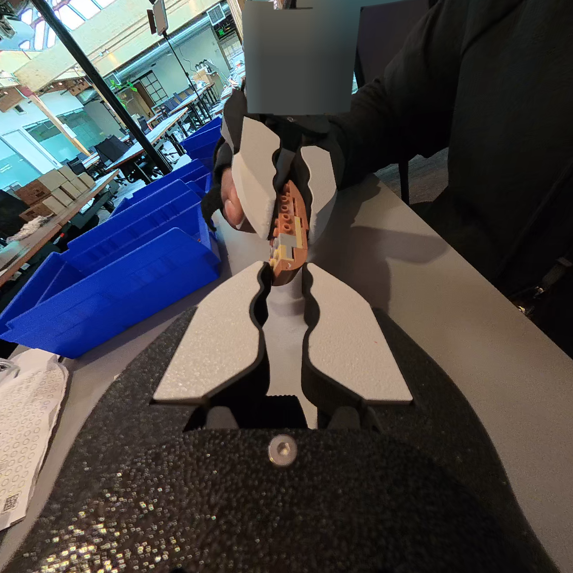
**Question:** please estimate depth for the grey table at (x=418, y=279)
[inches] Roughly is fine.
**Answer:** The depth is 9 inches.

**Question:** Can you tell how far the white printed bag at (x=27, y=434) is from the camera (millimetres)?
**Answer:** 282 millimetres, roughly.

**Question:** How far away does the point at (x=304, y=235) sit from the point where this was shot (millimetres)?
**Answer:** I'd say 137 millimetres.

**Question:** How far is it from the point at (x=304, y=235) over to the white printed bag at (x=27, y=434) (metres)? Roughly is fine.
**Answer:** Somewhere around 0.40 metres.

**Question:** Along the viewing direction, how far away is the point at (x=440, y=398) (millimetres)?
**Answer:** Estimated at 63 millimetres.

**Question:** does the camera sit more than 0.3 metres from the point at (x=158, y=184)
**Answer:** Yes

